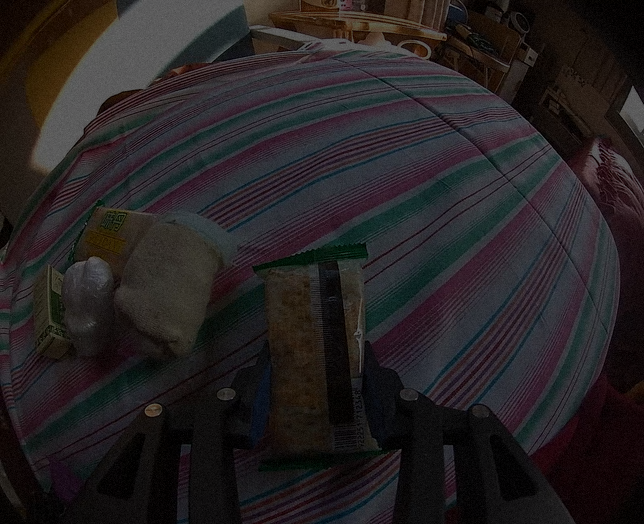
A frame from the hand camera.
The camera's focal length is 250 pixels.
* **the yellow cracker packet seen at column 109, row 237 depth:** 13.3 cm
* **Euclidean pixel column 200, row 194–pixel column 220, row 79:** 26.9 cm
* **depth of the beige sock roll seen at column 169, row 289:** 10.0 cm
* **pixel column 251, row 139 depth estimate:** 19.1 cm
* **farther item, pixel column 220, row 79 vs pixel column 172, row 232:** Pixel column 220, row 79
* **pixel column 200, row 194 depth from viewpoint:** 16.8 cm
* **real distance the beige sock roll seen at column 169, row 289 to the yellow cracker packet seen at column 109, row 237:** 9.9 cm
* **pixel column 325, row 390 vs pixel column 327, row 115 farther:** Pixel column 327, row 115
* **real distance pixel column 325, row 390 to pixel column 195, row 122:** 28.2 cm
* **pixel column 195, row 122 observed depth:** 20.6 cm
